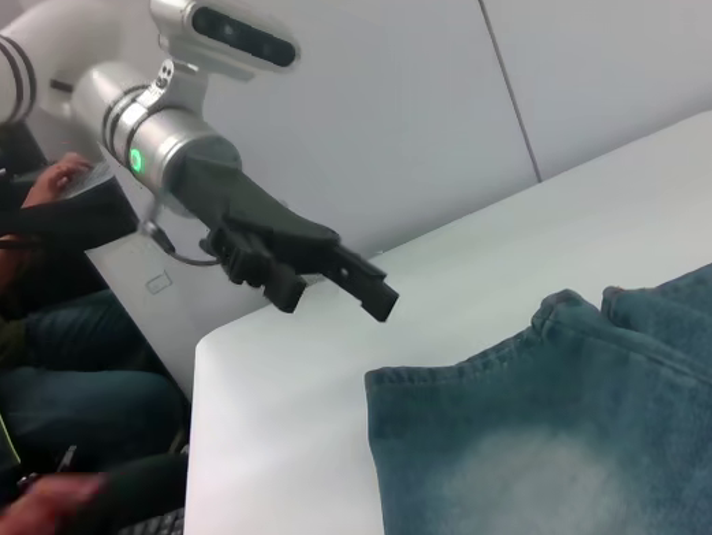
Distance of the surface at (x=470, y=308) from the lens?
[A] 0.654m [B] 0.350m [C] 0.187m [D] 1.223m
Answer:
A
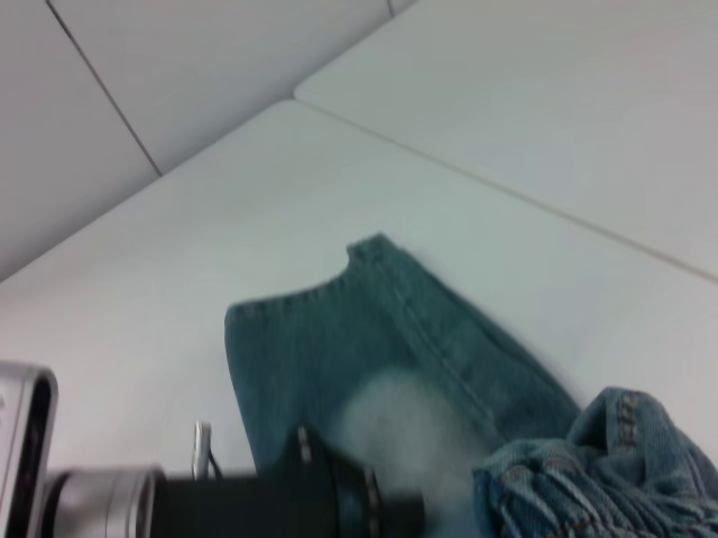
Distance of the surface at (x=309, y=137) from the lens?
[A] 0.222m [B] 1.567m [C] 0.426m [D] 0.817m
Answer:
D
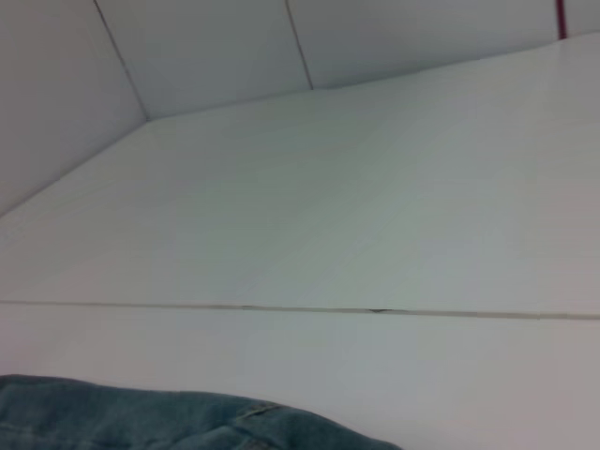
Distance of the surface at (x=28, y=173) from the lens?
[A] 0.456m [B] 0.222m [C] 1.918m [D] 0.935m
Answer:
D
